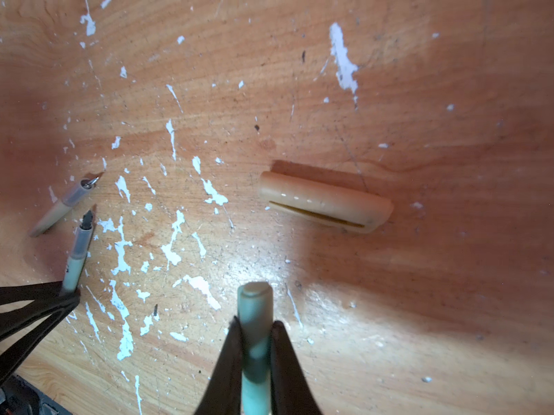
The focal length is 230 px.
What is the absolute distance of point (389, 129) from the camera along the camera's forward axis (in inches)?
3.99

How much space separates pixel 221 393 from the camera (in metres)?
0.062

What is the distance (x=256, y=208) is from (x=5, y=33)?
27.9cm

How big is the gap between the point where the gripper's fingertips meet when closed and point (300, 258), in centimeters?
4.2

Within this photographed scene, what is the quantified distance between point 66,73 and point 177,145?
120mm

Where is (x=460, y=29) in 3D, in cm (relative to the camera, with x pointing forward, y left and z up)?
(8.9, -6.6, 6.0)

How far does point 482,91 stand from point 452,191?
35mm

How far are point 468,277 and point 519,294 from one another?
16mm

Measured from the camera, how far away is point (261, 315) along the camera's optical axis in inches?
3.44

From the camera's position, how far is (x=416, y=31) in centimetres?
9.3

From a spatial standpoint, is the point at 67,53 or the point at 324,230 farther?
the point at 67,53

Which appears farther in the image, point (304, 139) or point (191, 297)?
point (191, 297)

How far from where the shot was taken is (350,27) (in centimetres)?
9.9

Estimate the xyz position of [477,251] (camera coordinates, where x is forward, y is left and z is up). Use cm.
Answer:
(9.9, -7.8, -1.6)

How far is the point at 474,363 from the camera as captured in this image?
0.347 ft

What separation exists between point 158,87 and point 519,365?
214 millimetres

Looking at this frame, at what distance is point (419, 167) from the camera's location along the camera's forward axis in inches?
3.94

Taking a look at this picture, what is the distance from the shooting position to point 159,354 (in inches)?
6.95

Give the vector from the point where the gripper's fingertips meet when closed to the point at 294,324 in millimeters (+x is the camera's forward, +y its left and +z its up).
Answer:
(36, -19, -13)

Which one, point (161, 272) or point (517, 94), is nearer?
point (517, 94)

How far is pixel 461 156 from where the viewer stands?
95mm

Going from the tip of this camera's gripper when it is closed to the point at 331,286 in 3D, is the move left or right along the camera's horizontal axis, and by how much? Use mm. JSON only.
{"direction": "right", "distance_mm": 36}

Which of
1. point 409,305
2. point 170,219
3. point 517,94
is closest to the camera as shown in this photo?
point 517,94

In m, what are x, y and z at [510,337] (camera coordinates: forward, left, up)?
(0.100, -0.090, -0.047)

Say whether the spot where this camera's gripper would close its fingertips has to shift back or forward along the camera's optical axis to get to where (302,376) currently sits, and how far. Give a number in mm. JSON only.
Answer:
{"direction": "back", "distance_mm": 27}

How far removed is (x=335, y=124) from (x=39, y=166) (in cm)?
26.1

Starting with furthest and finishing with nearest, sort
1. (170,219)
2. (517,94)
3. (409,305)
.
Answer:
1. (170,219)
2. (409,305)
3. (517,94)
